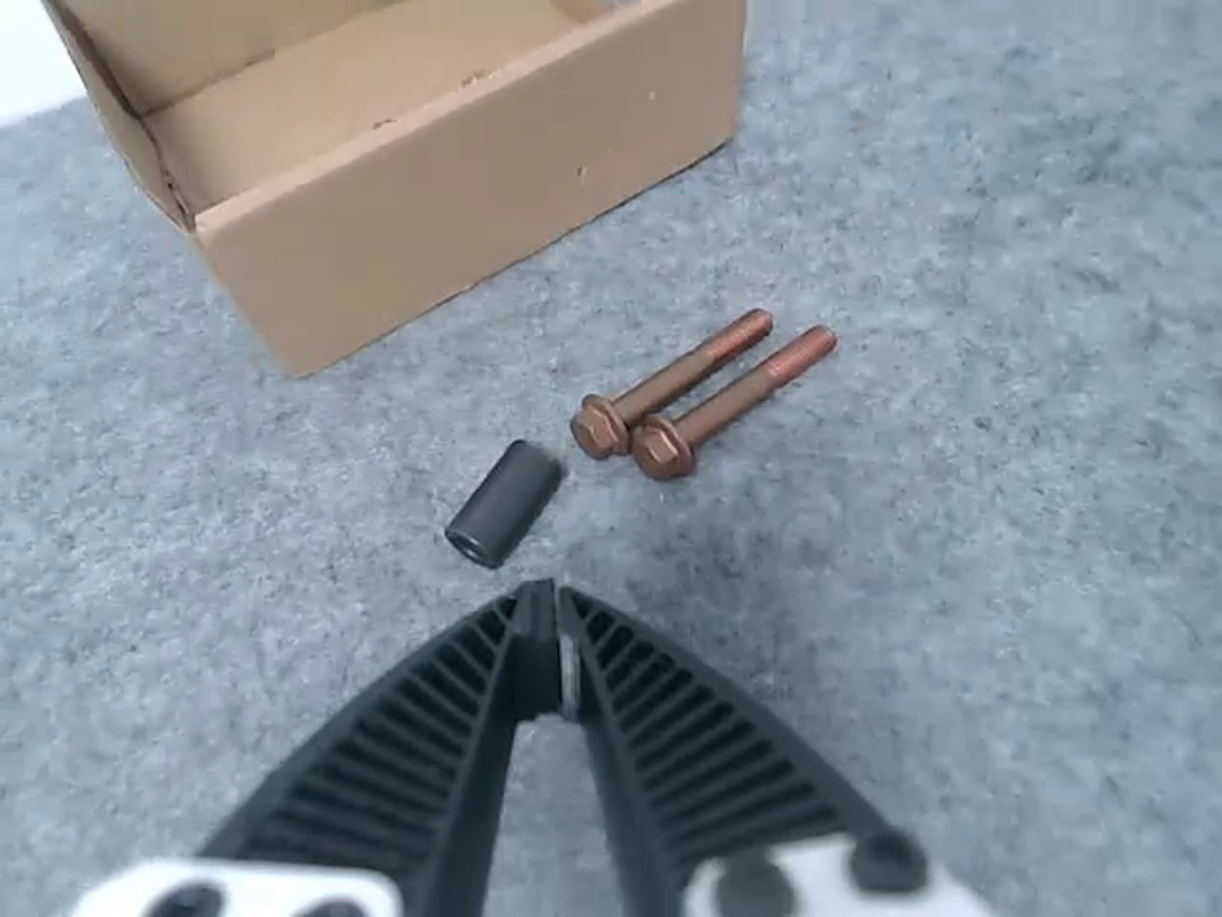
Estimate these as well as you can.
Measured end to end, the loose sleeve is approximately 3.7 cm.
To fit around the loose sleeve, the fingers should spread 1.7 cm.
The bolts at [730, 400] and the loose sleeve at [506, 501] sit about 7.2 cm from each other.
